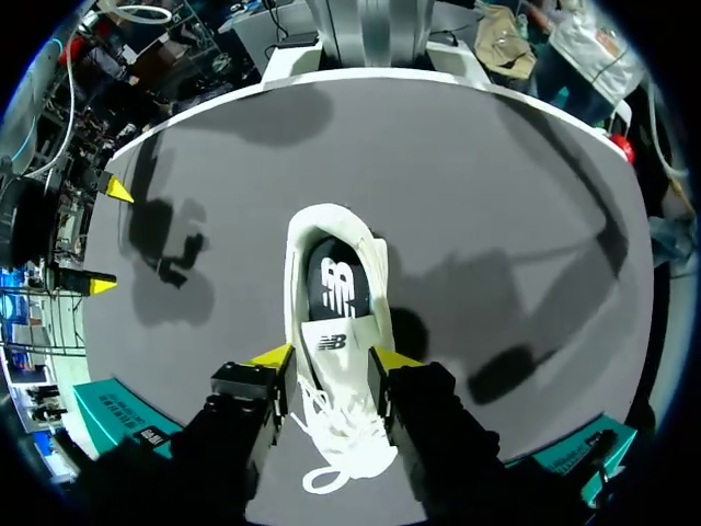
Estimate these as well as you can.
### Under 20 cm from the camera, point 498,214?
nope

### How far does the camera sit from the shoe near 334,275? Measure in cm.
About 20.6 cm from the camera.

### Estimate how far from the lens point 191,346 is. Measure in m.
Estimated at 0.271 m.

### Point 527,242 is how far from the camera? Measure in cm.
23.1 cm or so.

